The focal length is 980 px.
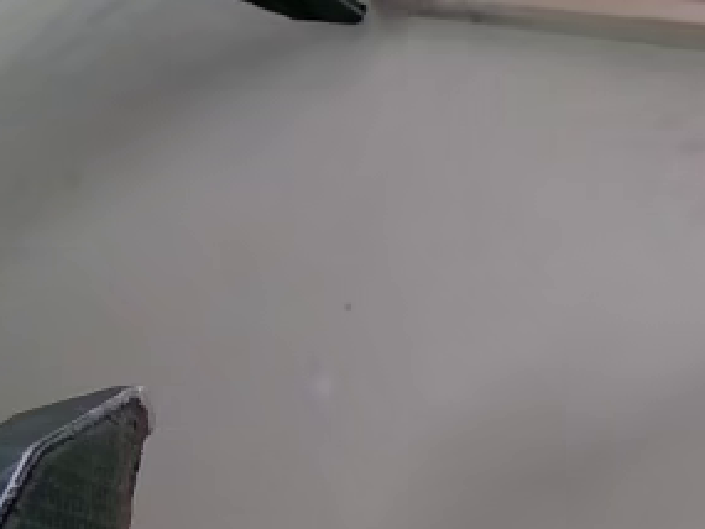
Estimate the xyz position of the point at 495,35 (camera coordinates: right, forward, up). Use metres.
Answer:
(0.035, 0.241, 0.055)

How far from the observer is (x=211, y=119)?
0.865 feet

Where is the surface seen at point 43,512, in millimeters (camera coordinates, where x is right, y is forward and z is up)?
(-23, 72, -19)

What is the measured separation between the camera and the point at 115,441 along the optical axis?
90mm

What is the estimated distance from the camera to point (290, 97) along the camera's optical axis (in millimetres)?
255

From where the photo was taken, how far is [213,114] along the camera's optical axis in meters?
0.264

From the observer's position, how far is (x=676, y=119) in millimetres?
202

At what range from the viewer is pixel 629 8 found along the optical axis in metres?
0.221

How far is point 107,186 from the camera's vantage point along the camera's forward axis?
26.8cm

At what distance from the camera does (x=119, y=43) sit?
30.4 cm

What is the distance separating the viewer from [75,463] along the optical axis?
0.080 metres

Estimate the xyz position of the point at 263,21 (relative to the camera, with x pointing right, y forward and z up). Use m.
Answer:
(-0.024, 0.279, 0.067)
